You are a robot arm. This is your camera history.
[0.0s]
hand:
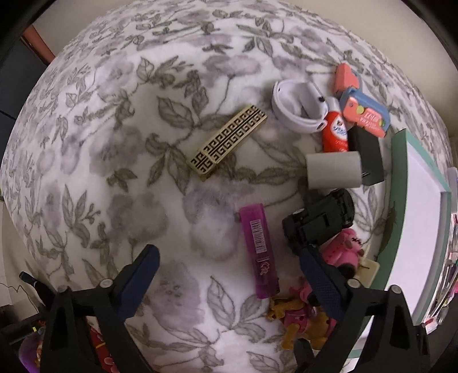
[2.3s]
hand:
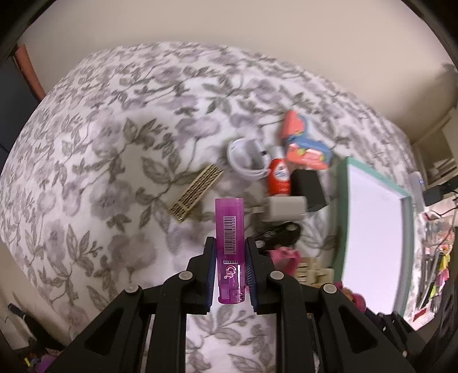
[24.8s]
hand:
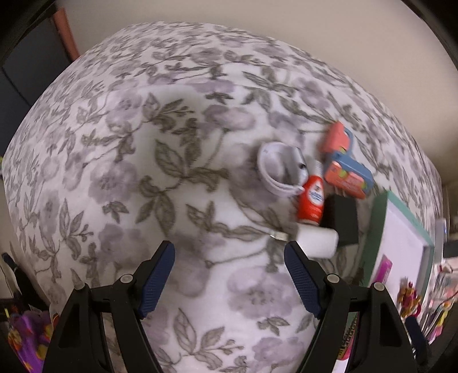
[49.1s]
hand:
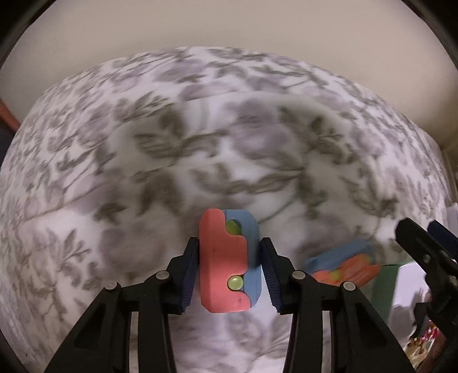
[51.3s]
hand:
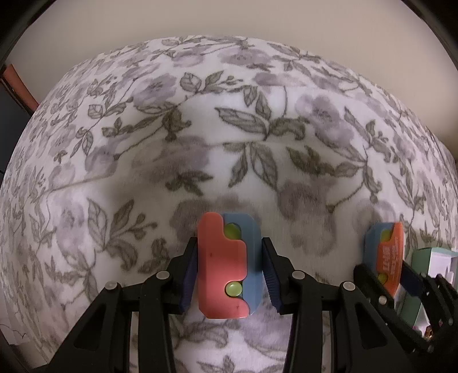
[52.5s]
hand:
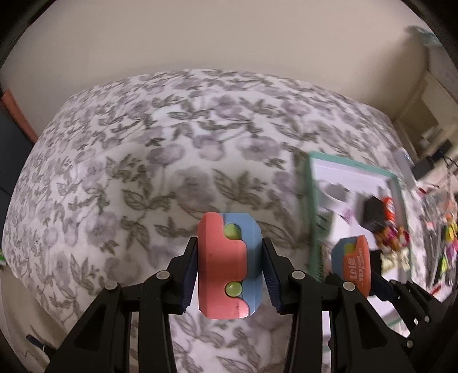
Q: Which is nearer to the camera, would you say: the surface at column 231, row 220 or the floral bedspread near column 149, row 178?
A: The surface at column 231, row 220 is closer.
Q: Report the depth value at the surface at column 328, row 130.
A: That's 31.6 centimetres.
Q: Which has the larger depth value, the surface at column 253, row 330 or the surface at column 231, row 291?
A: It would be the surface at column 253, row 330.
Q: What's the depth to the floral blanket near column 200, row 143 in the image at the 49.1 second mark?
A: The depth is 15.4 centimetres.
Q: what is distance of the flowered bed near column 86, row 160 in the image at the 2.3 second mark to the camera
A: I'd say 21.3 centimetres.
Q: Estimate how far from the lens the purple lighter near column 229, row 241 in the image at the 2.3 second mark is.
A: Somewhere near 11.6 centimetres.
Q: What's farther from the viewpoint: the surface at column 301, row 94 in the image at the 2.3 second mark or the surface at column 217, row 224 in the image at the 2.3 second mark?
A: The surface at column 301, row 94 in the image at the 2.3 second mark is more distant.
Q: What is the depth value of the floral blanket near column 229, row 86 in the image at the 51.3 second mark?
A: It's about 17.5 centimetres away.
